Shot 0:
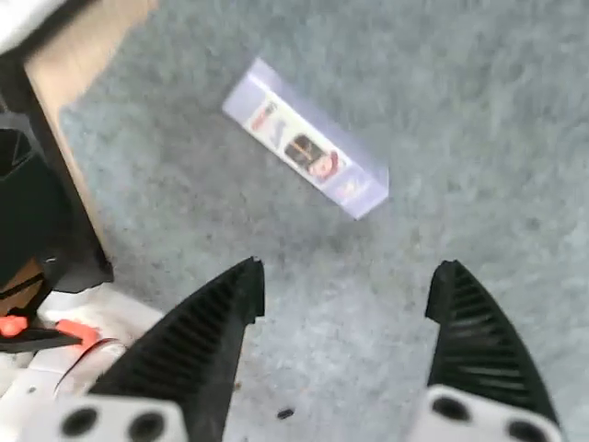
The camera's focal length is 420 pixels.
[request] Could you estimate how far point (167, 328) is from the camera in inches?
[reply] 3.9
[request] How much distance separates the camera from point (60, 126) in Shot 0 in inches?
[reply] 6.3
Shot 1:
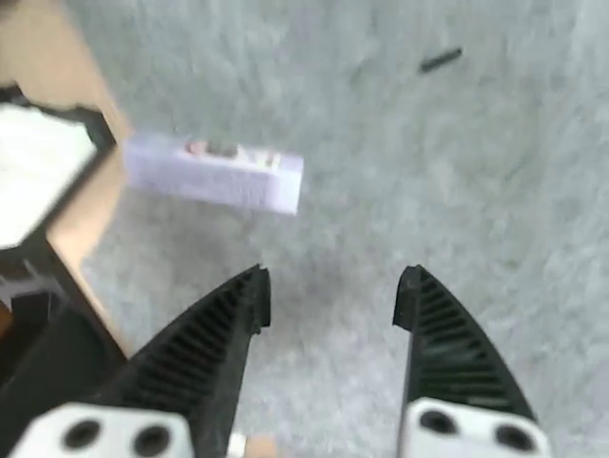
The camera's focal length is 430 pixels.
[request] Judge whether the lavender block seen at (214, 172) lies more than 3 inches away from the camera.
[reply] yes
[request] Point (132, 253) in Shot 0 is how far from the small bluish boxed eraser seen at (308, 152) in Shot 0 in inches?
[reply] 4.1
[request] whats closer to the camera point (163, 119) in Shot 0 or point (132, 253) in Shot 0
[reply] point (163, 119) in Shot 0
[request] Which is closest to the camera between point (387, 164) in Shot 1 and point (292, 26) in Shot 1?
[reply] point (292, 26) in Shot 1
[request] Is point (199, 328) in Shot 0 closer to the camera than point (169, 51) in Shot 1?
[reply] yes
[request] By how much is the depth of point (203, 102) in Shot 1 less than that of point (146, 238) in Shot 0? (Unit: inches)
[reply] 2.0
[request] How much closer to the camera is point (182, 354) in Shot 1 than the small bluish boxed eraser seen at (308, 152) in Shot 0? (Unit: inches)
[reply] 2.1
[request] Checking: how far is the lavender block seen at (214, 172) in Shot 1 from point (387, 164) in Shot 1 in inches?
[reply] 2.4
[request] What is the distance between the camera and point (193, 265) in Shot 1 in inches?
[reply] 7.0
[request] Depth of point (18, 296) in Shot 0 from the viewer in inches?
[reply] 8.1
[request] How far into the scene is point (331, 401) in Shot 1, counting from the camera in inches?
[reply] 8.7
